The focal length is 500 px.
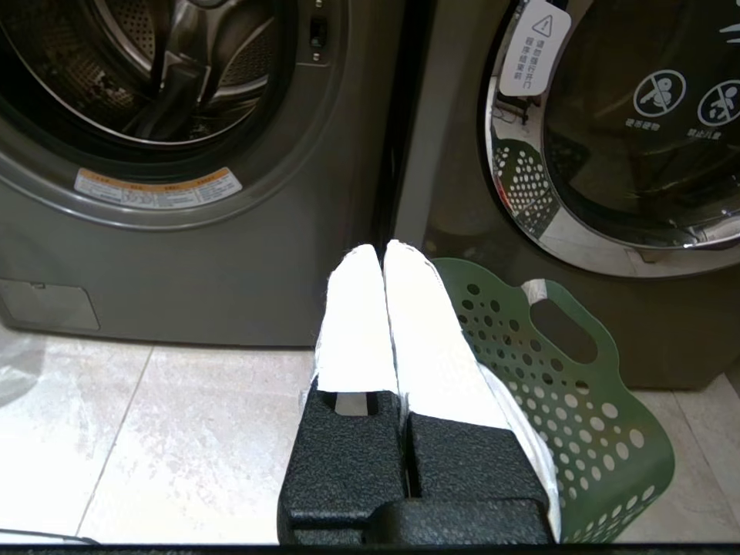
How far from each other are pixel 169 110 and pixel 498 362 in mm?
810

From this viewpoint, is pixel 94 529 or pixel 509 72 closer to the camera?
pixel 509 72

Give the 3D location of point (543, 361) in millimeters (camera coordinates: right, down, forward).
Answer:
(223, 107, 657)

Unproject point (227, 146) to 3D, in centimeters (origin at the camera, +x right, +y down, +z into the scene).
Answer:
(-19.6, -18.2, 67.9)

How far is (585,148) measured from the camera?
0.623m

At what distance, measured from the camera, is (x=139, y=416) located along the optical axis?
789mm

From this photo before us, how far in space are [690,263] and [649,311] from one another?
0.391 ft

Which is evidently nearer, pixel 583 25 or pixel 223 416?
pixel 583 25

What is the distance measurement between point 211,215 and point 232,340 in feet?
0.888

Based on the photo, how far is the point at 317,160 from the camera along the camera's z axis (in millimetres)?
662

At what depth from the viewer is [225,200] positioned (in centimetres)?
70.3

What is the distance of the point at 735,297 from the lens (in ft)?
2.599

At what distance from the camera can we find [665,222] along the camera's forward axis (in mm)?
704

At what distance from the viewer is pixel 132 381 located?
0.833m

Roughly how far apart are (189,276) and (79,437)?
0.994ft

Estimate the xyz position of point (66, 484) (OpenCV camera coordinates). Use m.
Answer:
(-0.443, 0.302, 0.700)

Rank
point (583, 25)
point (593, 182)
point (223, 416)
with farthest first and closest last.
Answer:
point (223, 416)
point (593, 182)
point (583, 25)

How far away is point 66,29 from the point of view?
32.41 inches

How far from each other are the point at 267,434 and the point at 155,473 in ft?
0.573

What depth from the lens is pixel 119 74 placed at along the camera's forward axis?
0.985m

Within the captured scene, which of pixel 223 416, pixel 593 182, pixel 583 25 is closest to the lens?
pixel 583 25

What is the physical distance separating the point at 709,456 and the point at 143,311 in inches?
39.18

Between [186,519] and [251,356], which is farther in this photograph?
[251,356]
